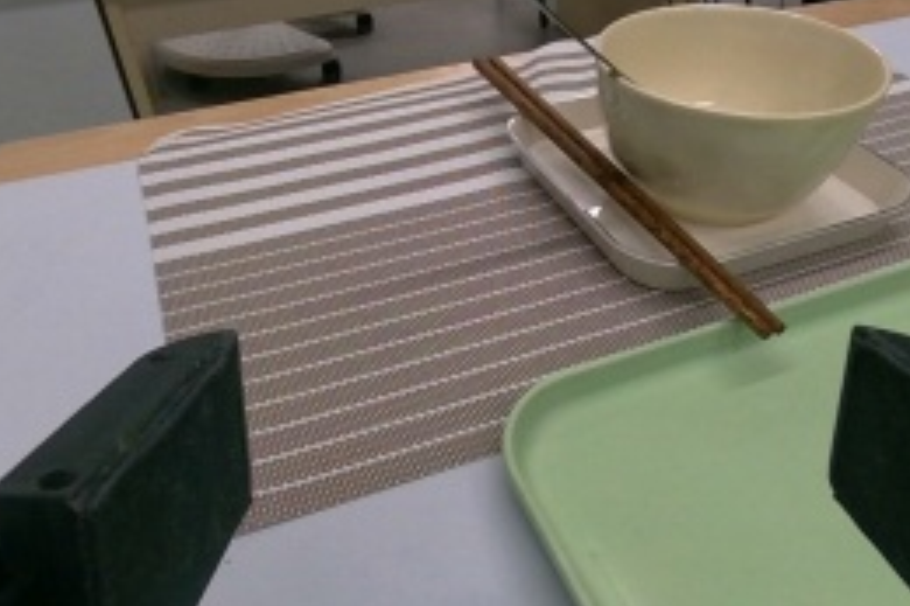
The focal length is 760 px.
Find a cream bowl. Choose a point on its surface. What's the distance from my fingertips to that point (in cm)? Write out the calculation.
Where the fingertips would meet: pixel (528, 375), depth ~ 11.4 cm
Cream bowl: pixel (792, 82), depth ~ 35.6 cm
Forward = object depth - fingertip depth = 35.6 - 11.4 = 24.2 cm
Right of the fingertips ~ 14.6 cm
Down from the fingertips ~ -12.2 cm
Total distance = sqrt(forward**2 + right**2 + down**2) = sqrt(24.2**2 + 14.6**2 + (-12.2)**2) = 30.8 cm
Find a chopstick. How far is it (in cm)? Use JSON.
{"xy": [635, 201], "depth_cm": 31.3}
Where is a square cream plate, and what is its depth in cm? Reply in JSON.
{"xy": [845, 211], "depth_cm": 34.3}
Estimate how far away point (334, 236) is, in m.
0.341
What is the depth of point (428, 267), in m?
0.322
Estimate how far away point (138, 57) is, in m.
1.306
